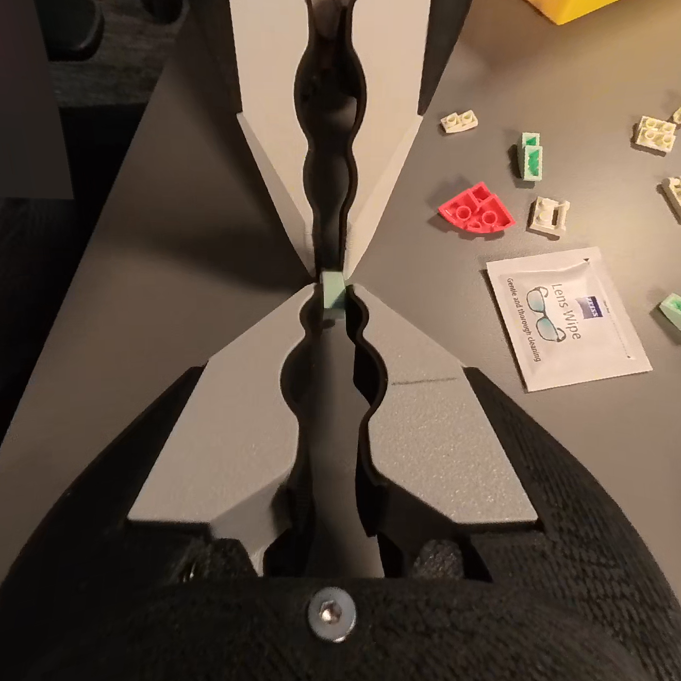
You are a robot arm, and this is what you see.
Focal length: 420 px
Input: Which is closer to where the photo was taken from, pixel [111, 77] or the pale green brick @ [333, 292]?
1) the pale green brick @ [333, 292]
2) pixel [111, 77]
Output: 1
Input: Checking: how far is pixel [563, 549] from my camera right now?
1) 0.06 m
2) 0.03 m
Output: 1
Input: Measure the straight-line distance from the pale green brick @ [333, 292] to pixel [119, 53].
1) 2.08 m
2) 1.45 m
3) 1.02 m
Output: 2
